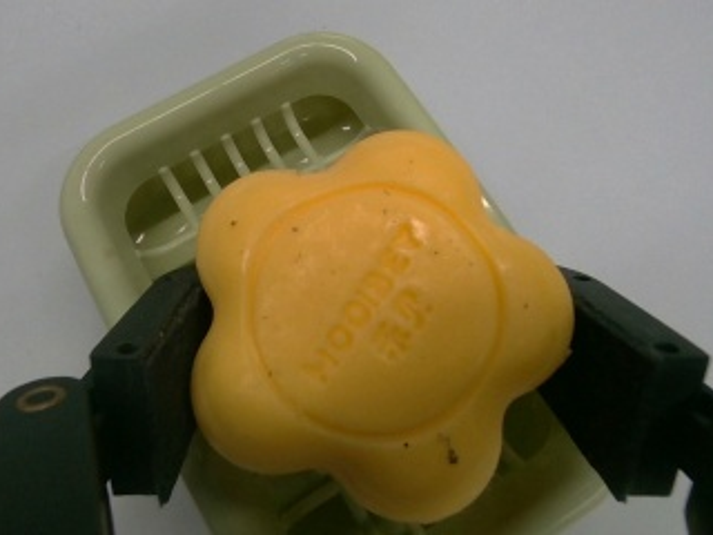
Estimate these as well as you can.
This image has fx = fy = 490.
Looking through the camera, the flower-shaped orange soap bar at pixel [379, 335] is about 0.067m away.
The distance from the camera to the pale green soap dish at pixel [108, 190] comes out to 0.107m.
The spot at pixel [426, 337] has a depth from the camera of 0.067m.
